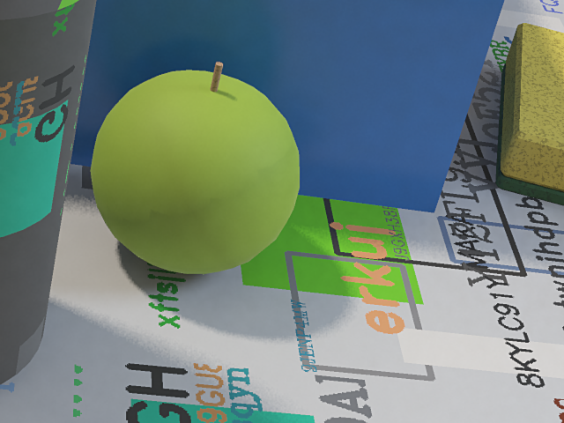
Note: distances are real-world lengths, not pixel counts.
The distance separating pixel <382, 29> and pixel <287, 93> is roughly four centimetres.
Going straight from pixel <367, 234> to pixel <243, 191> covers nine centimetres.
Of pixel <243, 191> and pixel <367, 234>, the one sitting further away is pixel <367, 234>.
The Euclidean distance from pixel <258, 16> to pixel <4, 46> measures seventeen centimetres.
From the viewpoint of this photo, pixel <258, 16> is fifty-three centimetres away.
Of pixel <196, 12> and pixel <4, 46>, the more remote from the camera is pixel <196, 12>.
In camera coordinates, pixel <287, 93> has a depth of fifty-five centimetres.
